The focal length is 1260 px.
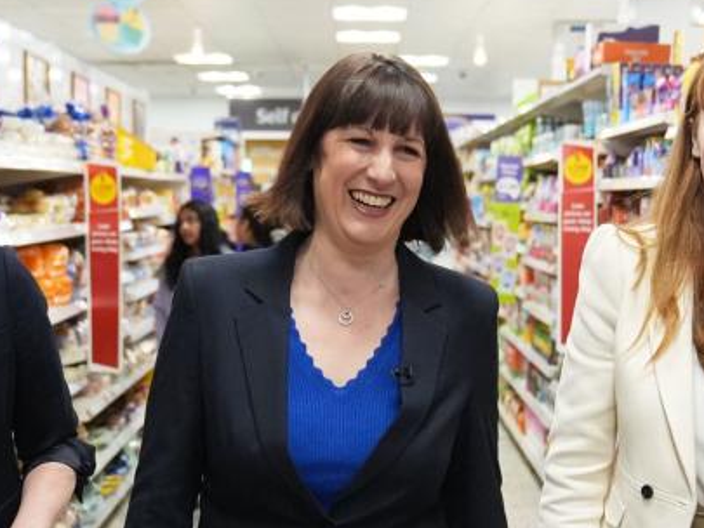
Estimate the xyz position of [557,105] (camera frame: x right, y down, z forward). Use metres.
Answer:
(1.40, -1.08, 8.68)

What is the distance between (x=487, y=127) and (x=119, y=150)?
5.14m

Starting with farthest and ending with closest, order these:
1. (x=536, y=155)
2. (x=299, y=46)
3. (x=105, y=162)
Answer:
(x=299, y=46), (x=536, y=155), (x=105, y=162)

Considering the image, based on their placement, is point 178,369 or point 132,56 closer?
point 178,369

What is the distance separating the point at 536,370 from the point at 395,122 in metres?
7.36

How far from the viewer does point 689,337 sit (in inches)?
74.3

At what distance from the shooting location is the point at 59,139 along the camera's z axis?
239 inches

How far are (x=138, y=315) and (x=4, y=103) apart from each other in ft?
5.29

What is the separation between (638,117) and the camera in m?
5.94

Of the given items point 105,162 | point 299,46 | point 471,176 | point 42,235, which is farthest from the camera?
point 299,46

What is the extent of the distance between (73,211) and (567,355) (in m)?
4.62

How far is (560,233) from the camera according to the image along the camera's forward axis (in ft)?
21.5

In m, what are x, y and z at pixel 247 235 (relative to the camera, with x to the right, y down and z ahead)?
(-0.55, -0.15, 6.63)

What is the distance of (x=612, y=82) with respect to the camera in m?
6.53

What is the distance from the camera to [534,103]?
9022 millimetres

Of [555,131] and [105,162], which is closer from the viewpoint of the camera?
[105,162]

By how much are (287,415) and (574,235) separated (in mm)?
5029

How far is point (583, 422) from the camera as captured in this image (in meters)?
1.95

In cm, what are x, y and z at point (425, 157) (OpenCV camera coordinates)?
(10, -15, 179)

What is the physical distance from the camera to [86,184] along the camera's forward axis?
248 inches

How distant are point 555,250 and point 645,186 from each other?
75.8 inches

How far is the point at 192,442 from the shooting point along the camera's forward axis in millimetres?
1735

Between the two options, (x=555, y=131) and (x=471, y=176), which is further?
(x=471, y=176)
